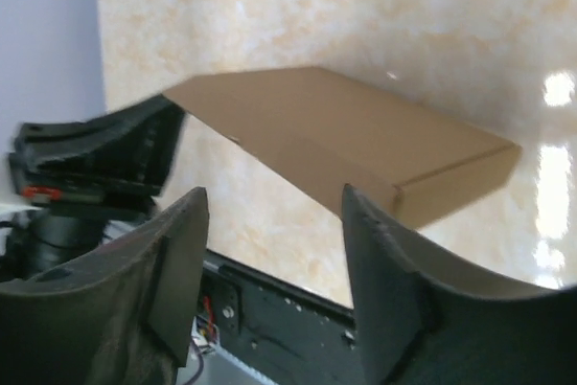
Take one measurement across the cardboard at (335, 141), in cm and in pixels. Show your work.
True size ~ 21.8 cm
Endpoints: (185, 81), (476, 199)
Size in pixels = sqrt((476 - 185)**2 + (199 - 81)**2) = 314 px
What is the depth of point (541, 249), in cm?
28.8
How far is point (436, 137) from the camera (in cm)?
25.0
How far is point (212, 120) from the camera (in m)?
0.256
